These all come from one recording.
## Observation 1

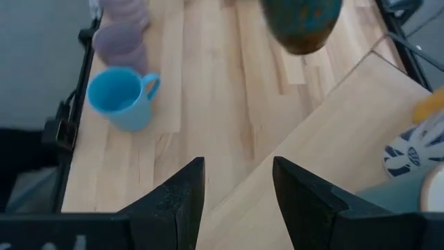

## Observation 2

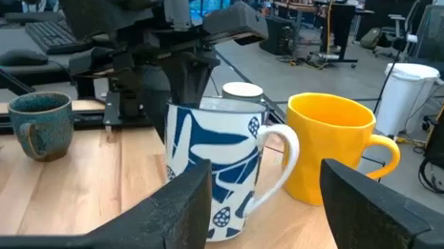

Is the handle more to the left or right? Right
